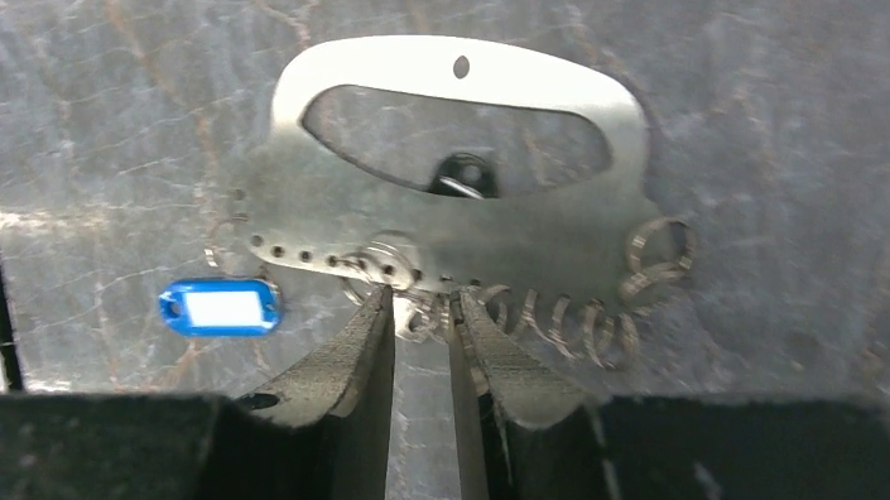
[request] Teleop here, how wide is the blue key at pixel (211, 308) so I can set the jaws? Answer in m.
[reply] about 0.022 metres
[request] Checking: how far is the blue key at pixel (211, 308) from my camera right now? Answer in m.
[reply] about 0.204 metres
